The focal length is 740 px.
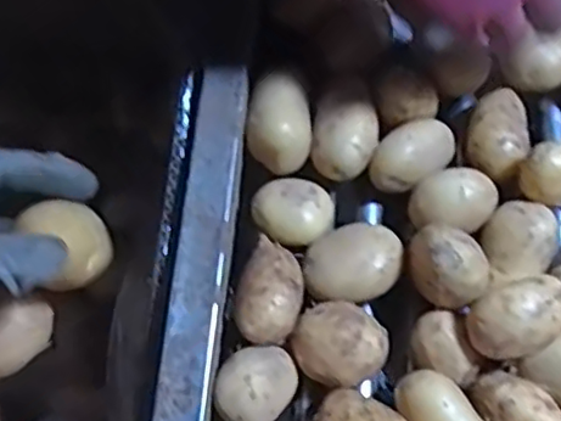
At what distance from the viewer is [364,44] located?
0.47m

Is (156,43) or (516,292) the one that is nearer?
(516,292)

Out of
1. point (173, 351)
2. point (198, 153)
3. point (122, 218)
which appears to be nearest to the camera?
point (173, 351)

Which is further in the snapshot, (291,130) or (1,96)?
(1,96)

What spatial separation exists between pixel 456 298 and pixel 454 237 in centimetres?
3.5

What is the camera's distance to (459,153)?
48.0 cm

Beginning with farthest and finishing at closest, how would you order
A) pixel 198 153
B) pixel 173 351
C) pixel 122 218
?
pixel 122 218 > pixel 198 153 > pixel 173 351

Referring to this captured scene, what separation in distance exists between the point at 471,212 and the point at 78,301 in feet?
1.17

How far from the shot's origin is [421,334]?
16.39 inches

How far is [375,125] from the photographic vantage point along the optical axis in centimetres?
45.3

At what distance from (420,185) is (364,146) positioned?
0.04 meters

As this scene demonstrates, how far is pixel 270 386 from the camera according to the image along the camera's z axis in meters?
0.39

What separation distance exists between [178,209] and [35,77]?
1.139 feet

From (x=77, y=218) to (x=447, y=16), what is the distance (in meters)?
0.21

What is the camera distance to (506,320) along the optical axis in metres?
0.39

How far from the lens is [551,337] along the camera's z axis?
1.303 feet

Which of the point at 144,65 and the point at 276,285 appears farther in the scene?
the point at 144,65

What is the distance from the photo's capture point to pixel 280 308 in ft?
1.29

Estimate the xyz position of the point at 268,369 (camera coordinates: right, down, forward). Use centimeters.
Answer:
(-0.6, 8.4, 39.0)

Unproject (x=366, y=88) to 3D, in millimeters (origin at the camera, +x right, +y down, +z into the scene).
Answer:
(54, -77, 468)

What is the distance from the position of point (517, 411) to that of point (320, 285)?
0.12 m

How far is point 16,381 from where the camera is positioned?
2.097 feet

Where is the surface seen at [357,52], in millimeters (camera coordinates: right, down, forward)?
(49, -101, 476)
